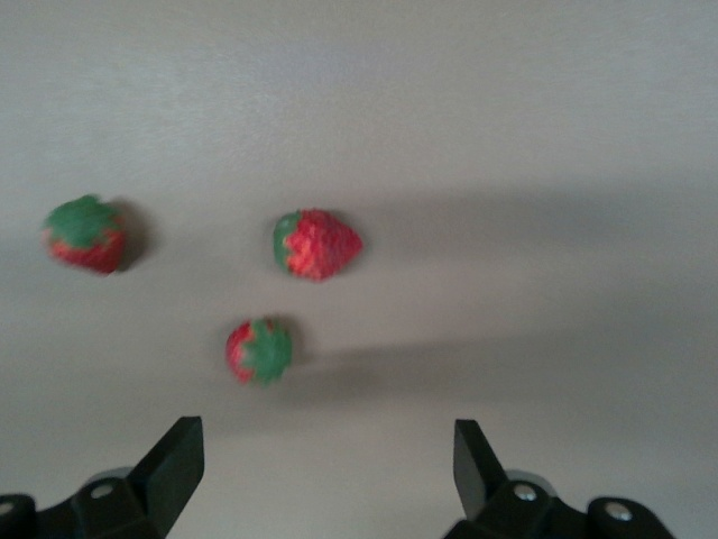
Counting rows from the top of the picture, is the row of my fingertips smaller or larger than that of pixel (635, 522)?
Smaller
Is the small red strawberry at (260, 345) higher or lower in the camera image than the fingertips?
Higher
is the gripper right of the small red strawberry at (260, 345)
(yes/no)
Yes
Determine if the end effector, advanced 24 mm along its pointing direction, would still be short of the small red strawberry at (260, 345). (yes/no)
Yes
